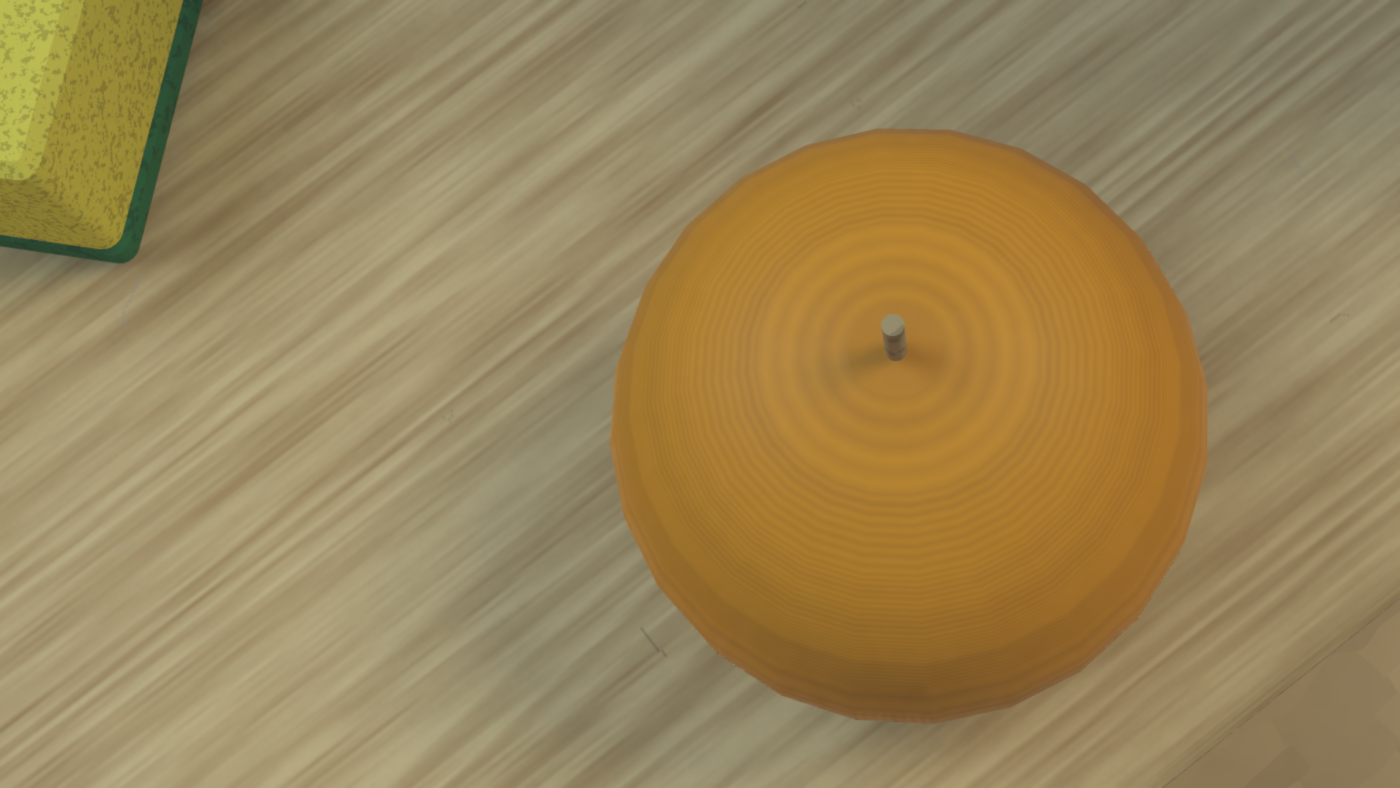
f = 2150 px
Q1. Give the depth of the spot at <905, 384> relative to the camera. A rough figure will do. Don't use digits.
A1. two hundred forty-three millimetres

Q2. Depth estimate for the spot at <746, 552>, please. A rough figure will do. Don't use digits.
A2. two hundred fifty millimetres

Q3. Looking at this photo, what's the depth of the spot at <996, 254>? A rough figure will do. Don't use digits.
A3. two hundred forty-eight millimetres

